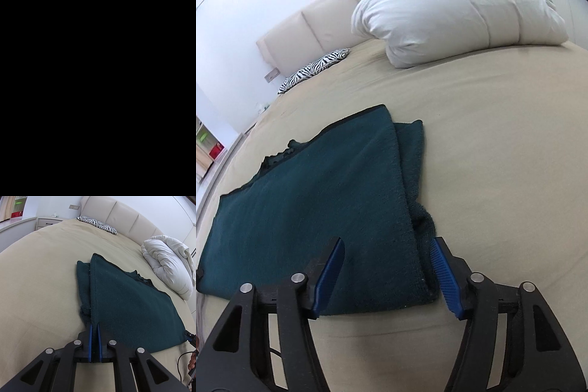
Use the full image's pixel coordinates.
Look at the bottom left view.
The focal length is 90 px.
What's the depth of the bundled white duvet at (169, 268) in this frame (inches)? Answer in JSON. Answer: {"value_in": 18.7}
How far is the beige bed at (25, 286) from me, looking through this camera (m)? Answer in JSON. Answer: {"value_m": 0.121}
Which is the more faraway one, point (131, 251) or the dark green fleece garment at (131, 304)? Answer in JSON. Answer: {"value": "point (131, 251)"}
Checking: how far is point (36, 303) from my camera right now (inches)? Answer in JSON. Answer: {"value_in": 4.5}
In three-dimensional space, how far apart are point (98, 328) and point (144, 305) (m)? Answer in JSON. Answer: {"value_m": 0.147}
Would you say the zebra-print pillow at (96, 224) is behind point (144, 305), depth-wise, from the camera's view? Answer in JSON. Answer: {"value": true}
